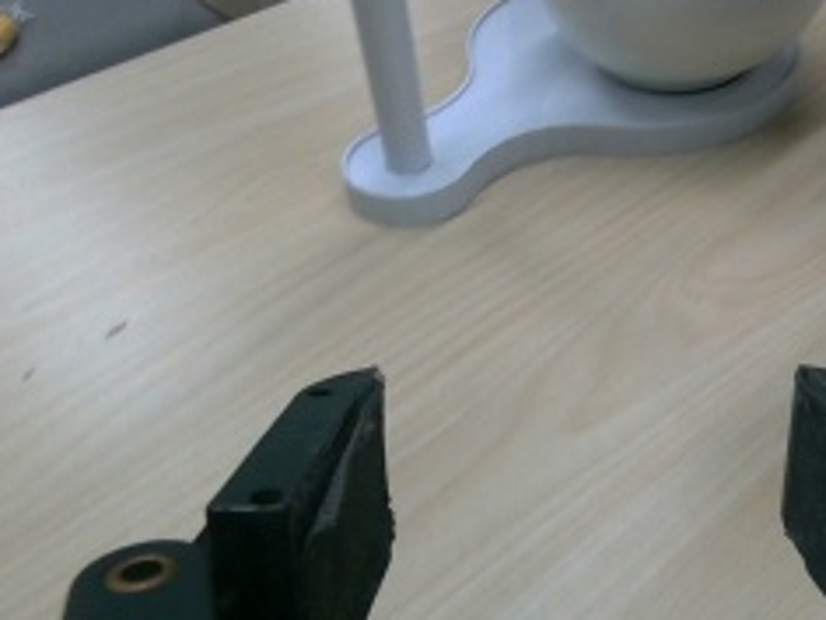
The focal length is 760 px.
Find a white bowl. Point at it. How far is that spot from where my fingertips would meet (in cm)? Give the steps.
Where the fingertips would meet: at (592, 418), depth ≈ 11.4 cm
White bowl: at (673, 12), depth ≈ 29.5 cm
Forward = object depth - fingertip depth = 29.5 - 11.4 = 18.1 cm
Right of the fingertips ≈ 4.7 cm
Down from the fingertips ≈ -14.6 cm
Total distance = √(forward² + right² + down²) = √(18.1² + 4.7² + (-14.6)²) = 23.7 cm
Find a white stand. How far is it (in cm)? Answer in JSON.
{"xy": [537, 106], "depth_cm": 34.5}
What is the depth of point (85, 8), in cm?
199.3
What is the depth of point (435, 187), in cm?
30.9
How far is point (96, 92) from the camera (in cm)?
40.2
